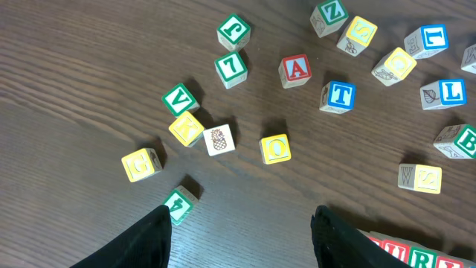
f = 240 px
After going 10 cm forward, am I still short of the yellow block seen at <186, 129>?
yep
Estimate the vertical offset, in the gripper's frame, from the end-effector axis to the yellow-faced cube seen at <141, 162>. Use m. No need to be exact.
It's 0.08 m down in the gripper's frame.
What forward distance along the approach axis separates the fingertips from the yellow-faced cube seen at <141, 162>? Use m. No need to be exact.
Approx. 0.16 m.
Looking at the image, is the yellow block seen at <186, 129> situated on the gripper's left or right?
That's left.
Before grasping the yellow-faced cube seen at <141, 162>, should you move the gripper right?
nope
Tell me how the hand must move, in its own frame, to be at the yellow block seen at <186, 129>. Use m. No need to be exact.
It's 0.06 m left, 0.04 m down and 0.18 m forward in the gripper's frame.
